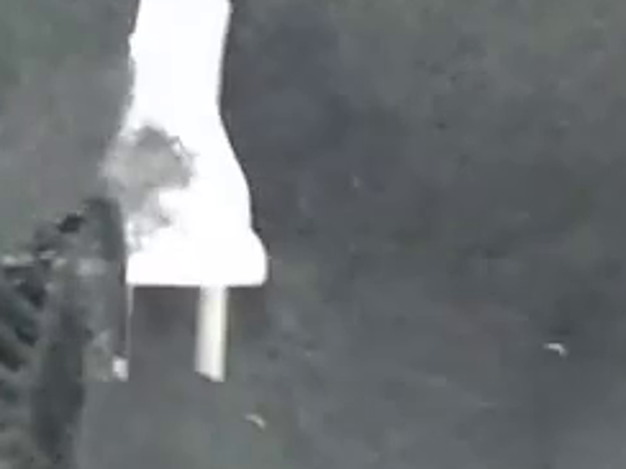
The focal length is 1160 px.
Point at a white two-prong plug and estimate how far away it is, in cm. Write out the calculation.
Position in the image: (175, 172)
Opposite edges: (111, 182), (245, 175)
Span in the image = √((245 - 111)² + (182 - 175)²) = 134 px
True span ≈ 1.7 cm
Depth = focal length · true span / span in the image = 1160 · 1.7 / 134 = 14.7 cm
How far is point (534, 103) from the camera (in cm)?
15.6
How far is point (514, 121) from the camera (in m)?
0.156
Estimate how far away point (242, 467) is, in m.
0.172
